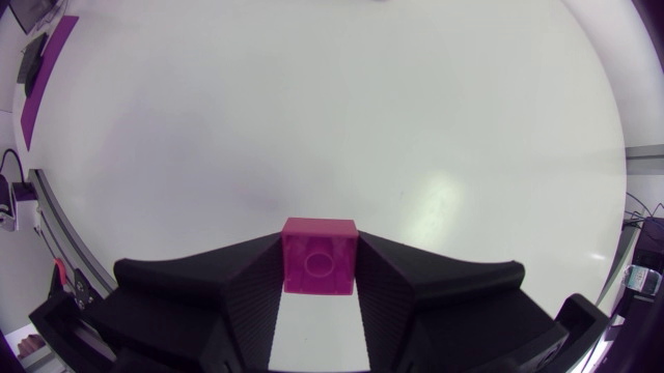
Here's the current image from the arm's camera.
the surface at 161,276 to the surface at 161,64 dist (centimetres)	26.1
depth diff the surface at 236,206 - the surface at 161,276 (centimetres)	15.5
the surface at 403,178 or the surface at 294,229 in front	surface at 294,229
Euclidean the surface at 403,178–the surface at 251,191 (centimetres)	12.8
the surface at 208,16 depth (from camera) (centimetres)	19.9
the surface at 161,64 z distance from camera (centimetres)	19.8
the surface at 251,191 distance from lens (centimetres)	19.3
